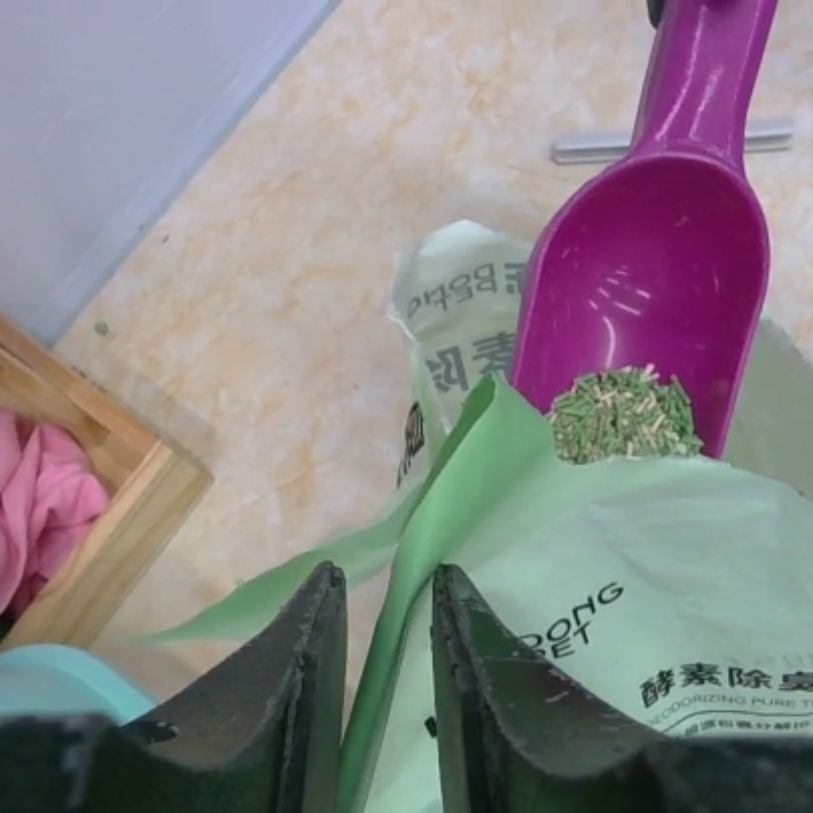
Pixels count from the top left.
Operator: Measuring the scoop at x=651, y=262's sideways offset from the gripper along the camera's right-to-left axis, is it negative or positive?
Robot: negative
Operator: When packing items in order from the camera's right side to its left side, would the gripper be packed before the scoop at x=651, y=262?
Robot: no
